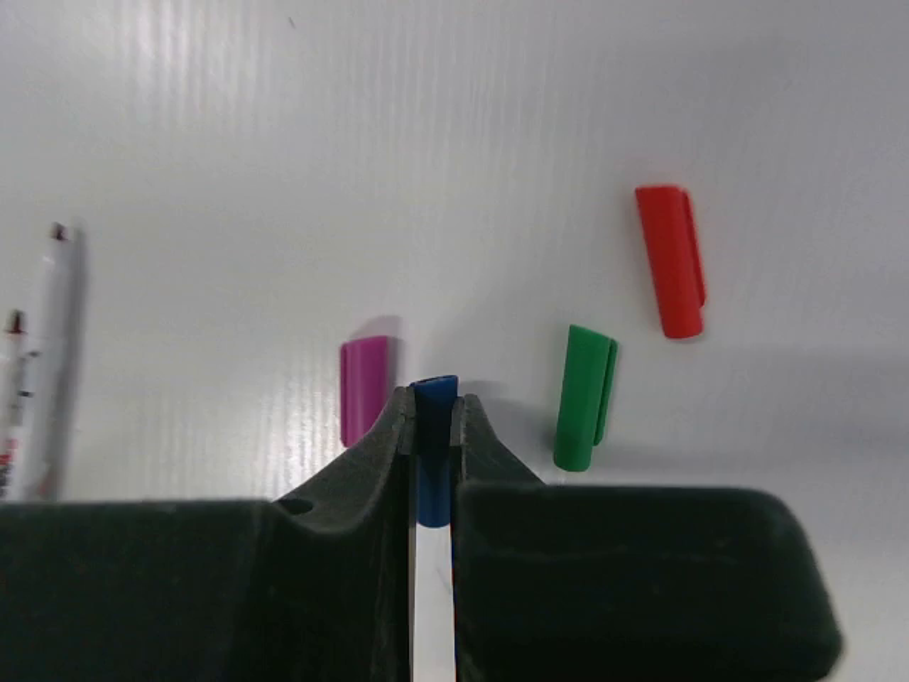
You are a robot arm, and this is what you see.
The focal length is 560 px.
Prompt: To wedge a folded napkin into the gap between the magenta cap at (x=364, y=355) and the green cap at (x=591, y=354), which side of the magenta cap at (x=364, y=355) should it go against, from the camera's view: right or left?
[1] right
[2] left
Response: [1]

Prompt: Which should a helper touch first if told to work through the objects from left to right in this photo, the green cap at (x=591, y=354) or the magenta cap at (x=364, y=355)?
[1] the magenta cap
[2] the green cap
Response: [1]

